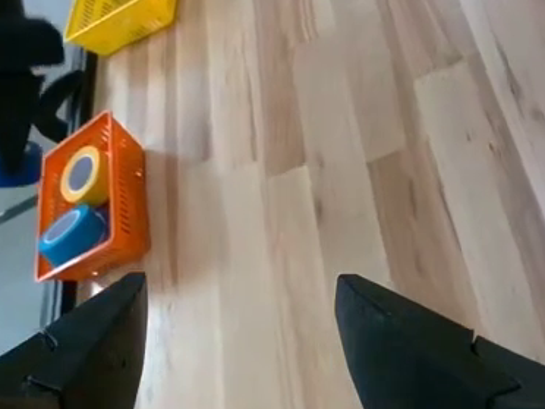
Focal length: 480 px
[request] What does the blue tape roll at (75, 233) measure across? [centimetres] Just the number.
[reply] 6.4
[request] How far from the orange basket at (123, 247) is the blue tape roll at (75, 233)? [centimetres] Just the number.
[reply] 4.6
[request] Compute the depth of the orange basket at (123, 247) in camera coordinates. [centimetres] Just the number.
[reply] 42.5
